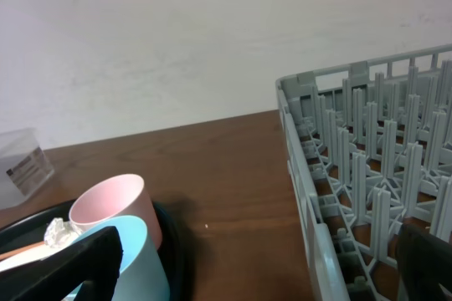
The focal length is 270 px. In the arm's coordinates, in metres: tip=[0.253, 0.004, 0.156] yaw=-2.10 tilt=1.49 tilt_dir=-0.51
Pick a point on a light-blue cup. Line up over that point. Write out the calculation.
Light-blue cup: pixel (141, 284)
Spot straight below the gripper: below the picture
Gap right in the picture ≈ -0.114 m
Gap up in the picture ≈ 0.064 m
Picture right, in the arm's axes = (cos(yaw), sin(yaw)) = (cos(-2.10), sin(-2.10)) = (-0.505, -0.863)
Picture up, in the arm's axes = (-sin(yaw), cos(yaw)) = (0.863, -0.505)
Move = gap right × picture right + gap up × picture up = -0.114 × (-0.505, -0.863) + 0.064 × (0.863, -0.505) = (0.113, 0.066) m
Target = tip + move = (0.253, 0.004) + (0.113, 0.066) = (0.366, 0.070) m
Length of the move = √(0.113² + 0.066²) = 0.131 m
Lined up to begin with (within 0.02 m)? 0.131 ≥ 0.02, so no
